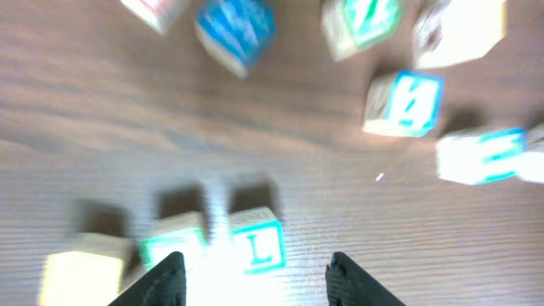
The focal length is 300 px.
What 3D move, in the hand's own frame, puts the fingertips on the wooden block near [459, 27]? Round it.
11 cm to the right / 7 cm up / 11 cm forward
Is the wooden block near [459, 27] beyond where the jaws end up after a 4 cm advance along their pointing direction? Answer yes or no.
Yes
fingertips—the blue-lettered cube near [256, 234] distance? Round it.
About 5 cm
